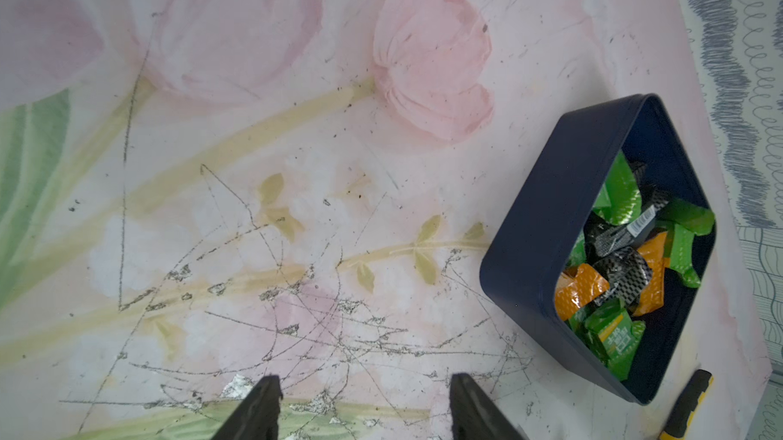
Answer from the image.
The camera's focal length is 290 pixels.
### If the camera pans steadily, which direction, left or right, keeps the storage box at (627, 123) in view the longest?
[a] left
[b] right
[b] right

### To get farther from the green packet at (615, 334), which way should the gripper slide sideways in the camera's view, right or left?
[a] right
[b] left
[b] left

